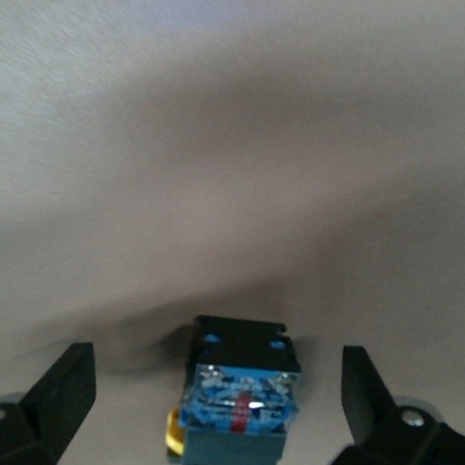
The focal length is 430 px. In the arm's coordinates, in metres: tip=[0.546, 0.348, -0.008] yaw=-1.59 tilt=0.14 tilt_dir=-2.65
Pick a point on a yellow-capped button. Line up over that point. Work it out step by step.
Yellow-capped button: pixel (236, 393)
Where the gripper would land: (222, 356)
Gap right in the image ≈ 0.005 m
Gap up in the image ≈ 0.008 m (measured parallel to the ground, though from here the point appears below the landing spot)
Image right, in the arm's axes = (cos(yaw), sin(yaw)) = (cos(-1.59), sin(-1.59)) = (-0.019, -1.000)
Image up, in the arm's axes = (-sin(yaw), cos(yaw)) = (1.000, -0.019)
Move = gap right · image right + gap up · image up = 0.005 · (-0.019, -1.000) + 0.008 · (1.000, -0.019) = (0.008, -0.005) m
New position = tip + move = (0.546, 0.348) + (0.008, -0.005) = (0.554, 0.343) m
Distance to move = √(0.008² + (-0.005)²) = 0.009 m
Lined up already (within 0.02 m)? 0.009 < 0.02, so yes
